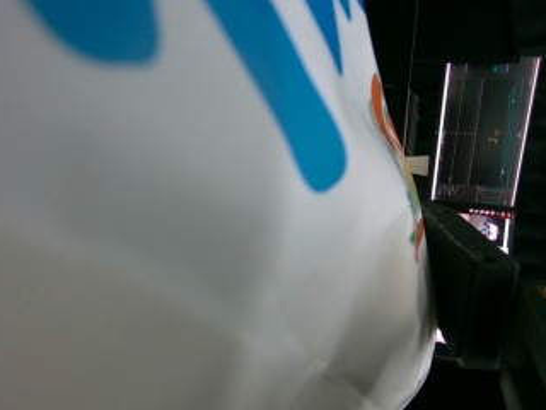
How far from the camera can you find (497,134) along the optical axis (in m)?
1.656

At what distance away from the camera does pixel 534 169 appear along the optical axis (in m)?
2.017

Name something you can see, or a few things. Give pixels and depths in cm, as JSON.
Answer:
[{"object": "carton", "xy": [157, 222], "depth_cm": 4.8}, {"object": "lit screen", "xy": [482, 128], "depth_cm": 166.8}]

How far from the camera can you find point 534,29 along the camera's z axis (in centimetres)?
185.8

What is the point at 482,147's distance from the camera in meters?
1.687

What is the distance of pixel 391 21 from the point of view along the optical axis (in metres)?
1.383

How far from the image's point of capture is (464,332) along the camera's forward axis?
81mm

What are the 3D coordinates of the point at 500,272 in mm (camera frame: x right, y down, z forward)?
(50, 15, 77)

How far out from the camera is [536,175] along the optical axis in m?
2.020

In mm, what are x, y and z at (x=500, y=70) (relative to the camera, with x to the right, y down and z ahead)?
(1023, -602, 1592)

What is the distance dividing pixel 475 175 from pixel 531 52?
0.807m

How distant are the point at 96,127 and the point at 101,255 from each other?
0.049 ft

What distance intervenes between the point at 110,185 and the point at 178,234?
0.41 inches

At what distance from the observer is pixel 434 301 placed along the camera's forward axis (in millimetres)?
93
